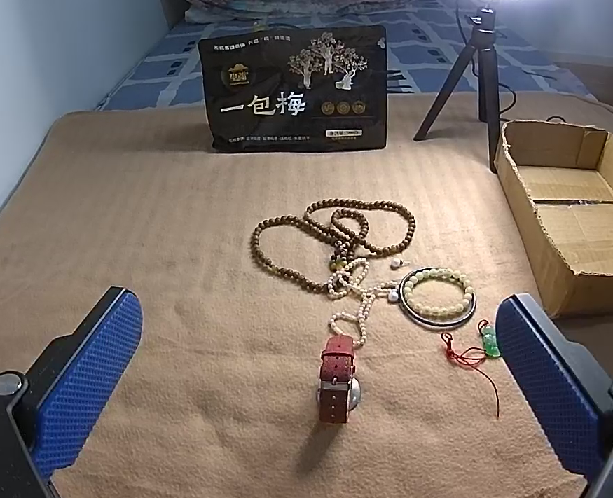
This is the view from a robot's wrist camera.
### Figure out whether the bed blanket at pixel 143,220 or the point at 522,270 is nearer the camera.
The point at 522,270

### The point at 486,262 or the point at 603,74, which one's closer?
The point at 486,262

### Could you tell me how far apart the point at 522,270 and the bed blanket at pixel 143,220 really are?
About 401 mm

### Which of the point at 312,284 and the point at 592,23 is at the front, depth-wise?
The point at 312,284

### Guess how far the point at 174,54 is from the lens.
About 919 mm

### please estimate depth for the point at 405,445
About 278 mm

